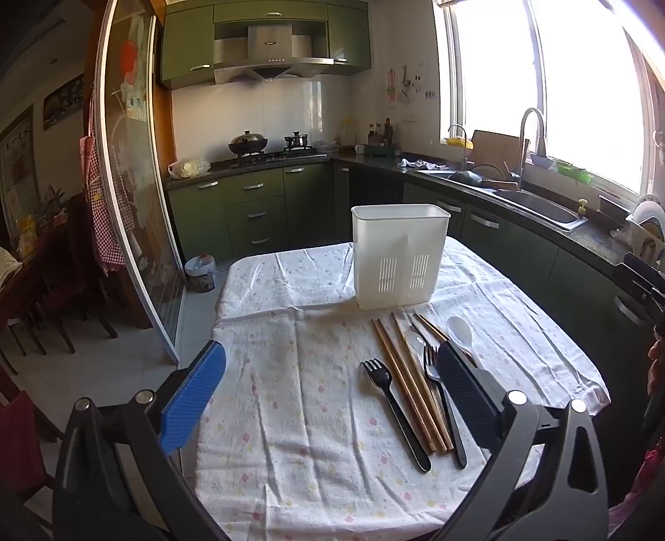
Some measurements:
<question>Need depth of the counter at [291, 416] from the camera. Round it. Tell me briefly.</question>
<answer>That's 0.26m.</answer>
<question>Estimate the camera's range to the white utensil holder at [400, 256]. Round it. Tell me briefly.</question>
<answer>That's 0.37m.</answer>
<question>How far away from the viewer does the black fork at [393, 412] sit? Round it. Tell me briefly.</question>
<answer>The black fork at [393, 412] sits about 0.25m away.</answer>
